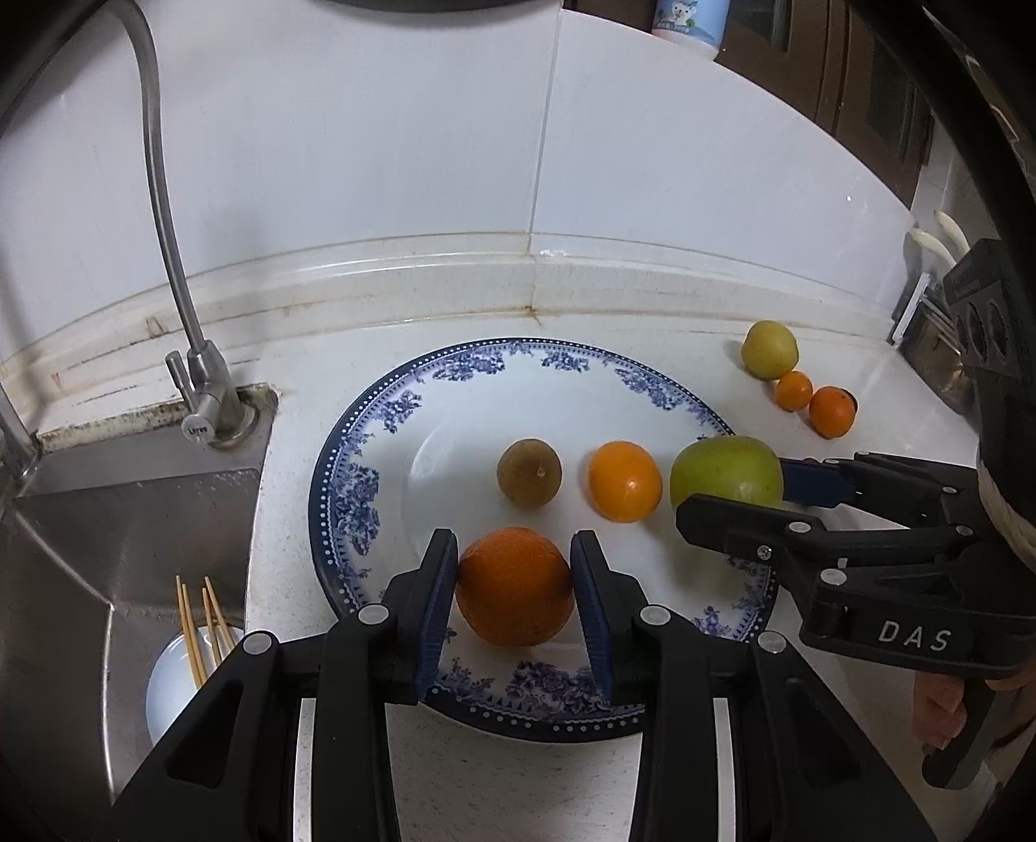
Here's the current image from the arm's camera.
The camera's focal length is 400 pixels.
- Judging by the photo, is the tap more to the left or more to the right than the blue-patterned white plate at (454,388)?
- left
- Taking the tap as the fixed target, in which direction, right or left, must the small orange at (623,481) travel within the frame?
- left
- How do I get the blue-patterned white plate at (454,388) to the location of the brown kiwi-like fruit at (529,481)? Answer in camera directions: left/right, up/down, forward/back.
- 39 mm right, 44 mm down, 56 mm back
